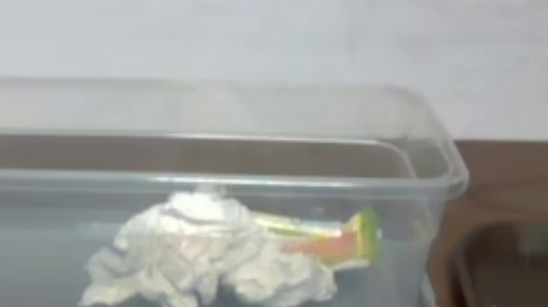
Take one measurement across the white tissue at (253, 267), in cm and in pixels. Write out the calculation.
Actual size ≈ 10.9 cm
Opposite edges: (113, 243), (333, 281)
Size in the image = √((333 - 113)² + (281 - 243)²) = 223 px
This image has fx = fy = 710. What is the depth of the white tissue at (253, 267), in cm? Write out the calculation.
Depth = focal length · actual size / size in the image = 710 · 10.9 / 223 = 34.7 cm
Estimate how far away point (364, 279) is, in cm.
35.1
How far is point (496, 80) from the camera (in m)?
0.58
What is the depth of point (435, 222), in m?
0.32
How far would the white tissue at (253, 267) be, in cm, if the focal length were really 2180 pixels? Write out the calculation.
Depth = focal length · actual size / size in the image = 2180 · 10.9 / 223 = 106.6 cm
